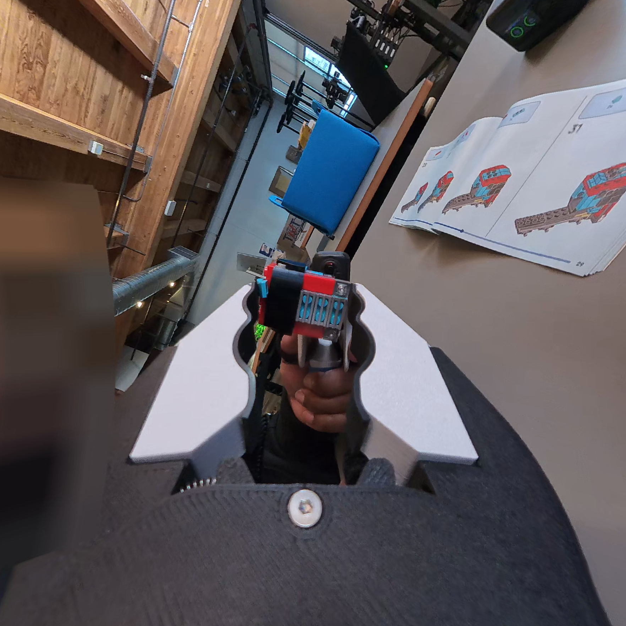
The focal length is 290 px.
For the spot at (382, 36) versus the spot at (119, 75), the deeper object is the spot at (119, 75).
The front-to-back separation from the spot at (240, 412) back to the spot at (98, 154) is 9.6 ft.
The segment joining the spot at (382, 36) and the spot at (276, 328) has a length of 9.2 ft.
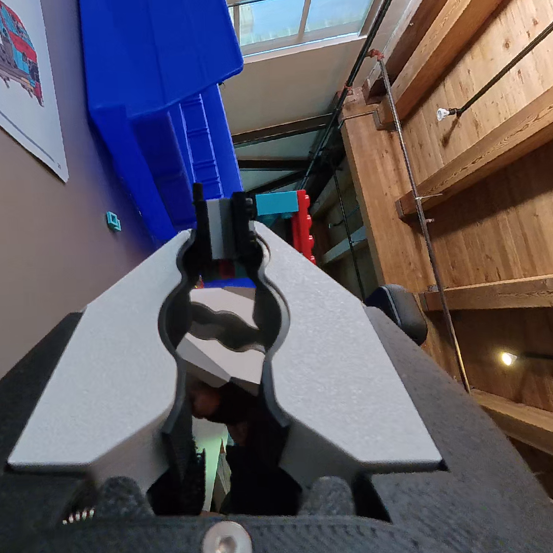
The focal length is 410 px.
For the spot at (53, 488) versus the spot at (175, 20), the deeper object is the spot at (175, 20).
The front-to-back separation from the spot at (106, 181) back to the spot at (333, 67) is 15.1 ft.
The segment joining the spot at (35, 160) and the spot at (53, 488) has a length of 0.5 ft.
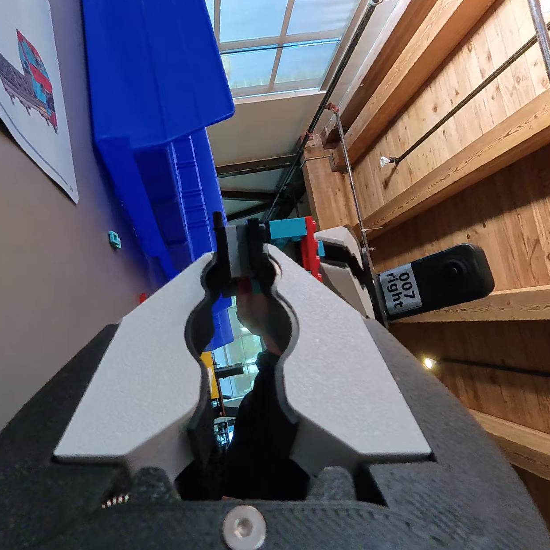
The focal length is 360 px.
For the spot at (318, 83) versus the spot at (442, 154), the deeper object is the spot at (318, 83).
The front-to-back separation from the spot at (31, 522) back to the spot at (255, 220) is 0.3 ft.
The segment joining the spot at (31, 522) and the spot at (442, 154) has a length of 14.0 ft.
